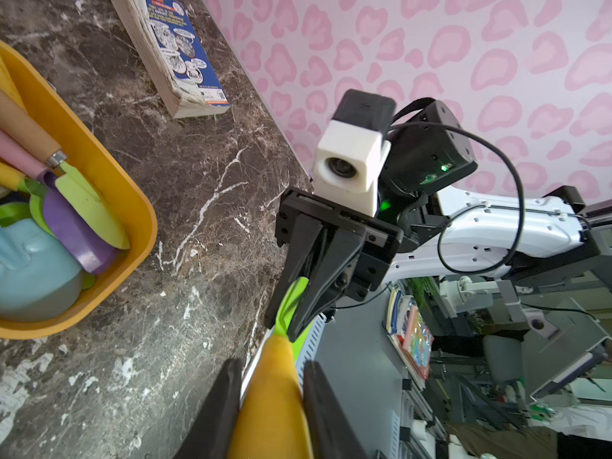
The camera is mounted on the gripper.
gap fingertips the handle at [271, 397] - 0.9 inches
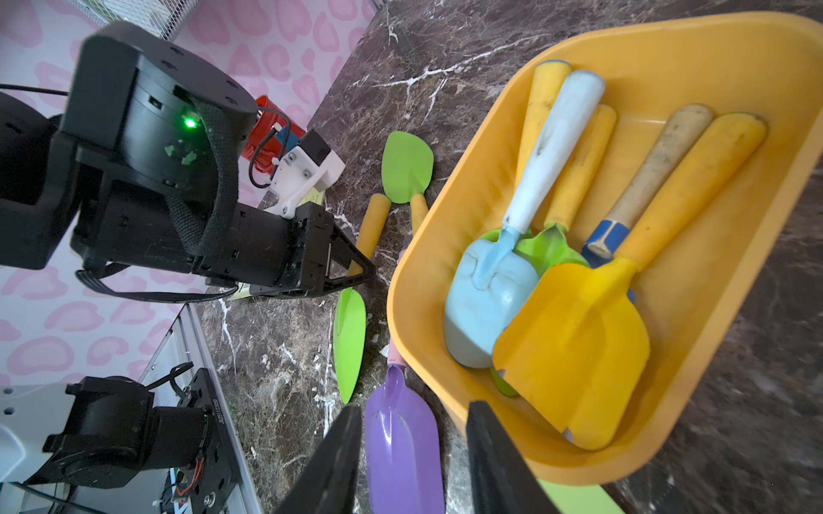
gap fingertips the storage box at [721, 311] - 5.1 inches
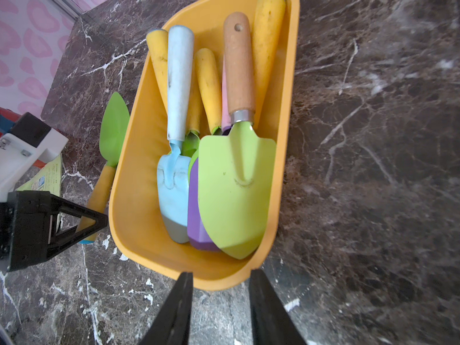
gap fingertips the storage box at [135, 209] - 5.6 inches
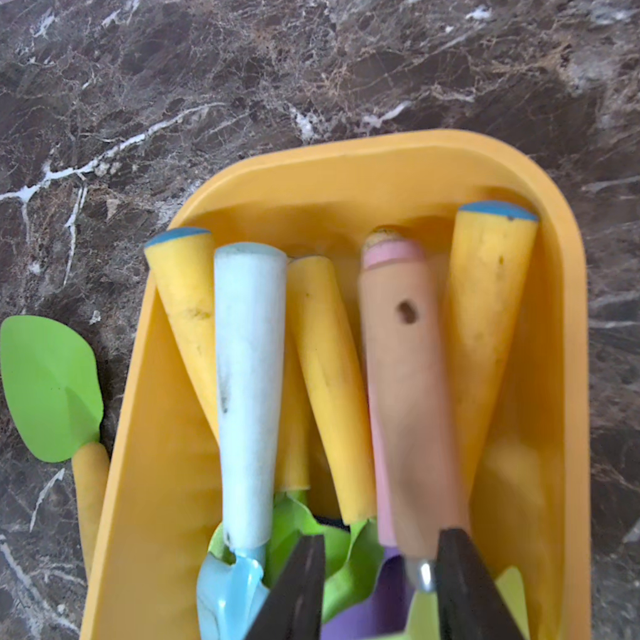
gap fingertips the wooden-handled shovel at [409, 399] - 1.8 inches
